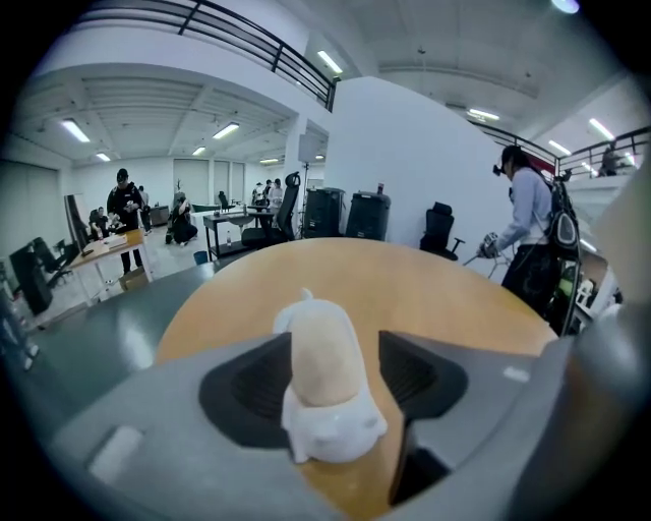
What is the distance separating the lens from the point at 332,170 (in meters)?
2.637

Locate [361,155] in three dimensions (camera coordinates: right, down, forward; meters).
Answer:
(0.530, -1.796, 2.312)

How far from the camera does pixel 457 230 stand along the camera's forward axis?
6.589 ft

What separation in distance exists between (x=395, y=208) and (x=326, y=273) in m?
2.372

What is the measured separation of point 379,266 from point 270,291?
0.331 metres

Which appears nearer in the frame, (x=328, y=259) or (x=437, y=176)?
(x=328, y=259)

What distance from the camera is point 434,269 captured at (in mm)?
506

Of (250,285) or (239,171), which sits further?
(239,171)

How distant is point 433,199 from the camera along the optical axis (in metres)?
2.037

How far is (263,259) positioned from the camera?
0.400 meters

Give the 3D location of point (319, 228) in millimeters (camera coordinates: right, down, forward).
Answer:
(-171, -491, 2388)

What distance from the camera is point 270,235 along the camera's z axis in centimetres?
137.7

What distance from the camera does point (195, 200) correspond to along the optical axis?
362.7 cm

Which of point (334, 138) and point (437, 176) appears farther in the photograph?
point (334, 138)

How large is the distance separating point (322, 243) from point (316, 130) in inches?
120.47

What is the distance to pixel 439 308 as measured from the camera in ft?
0.943

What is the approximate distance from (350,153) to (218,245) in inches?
100.42
